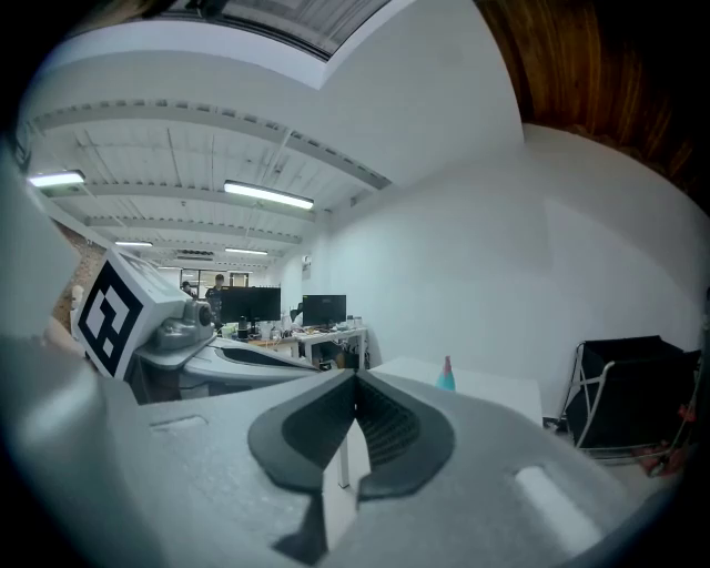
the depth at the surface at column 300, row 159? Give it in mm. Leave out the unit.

1832

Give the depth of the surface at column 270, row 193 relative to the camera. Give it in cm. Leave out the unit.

185.4

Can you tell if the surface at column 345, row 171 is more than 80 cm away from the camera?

yes

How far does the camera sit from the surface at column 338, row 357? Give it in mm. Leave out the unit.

2265

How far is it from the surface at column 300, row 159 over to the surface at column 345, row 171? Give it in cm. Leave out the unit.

63.2

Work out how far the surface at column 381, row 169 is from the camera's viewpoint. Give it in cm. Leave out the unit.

161.6

